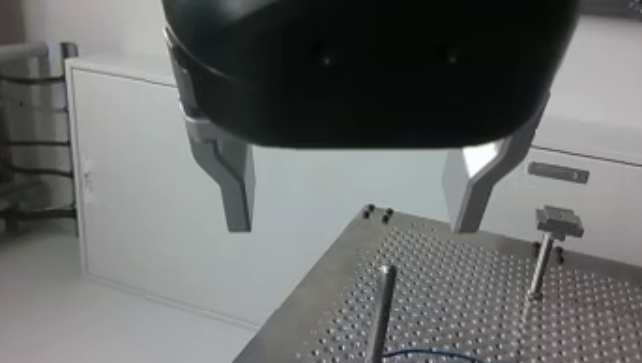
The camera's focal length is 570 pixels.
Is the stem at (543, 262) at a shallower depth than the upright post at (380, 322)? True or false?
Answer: false
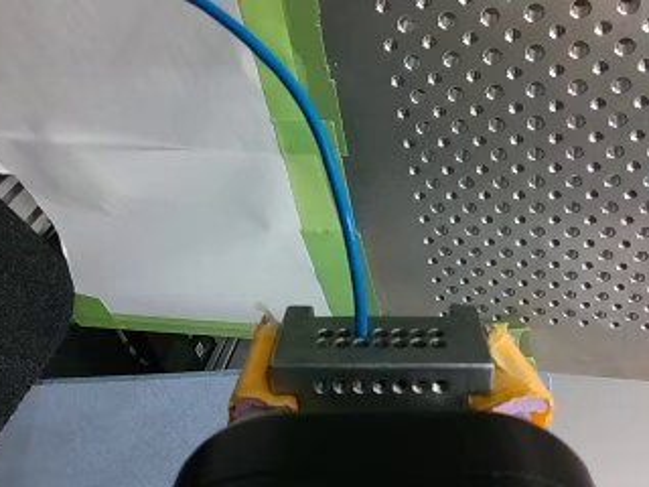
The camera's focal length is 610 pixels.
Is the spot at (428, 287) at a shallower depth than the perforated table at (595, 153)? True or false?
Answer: false
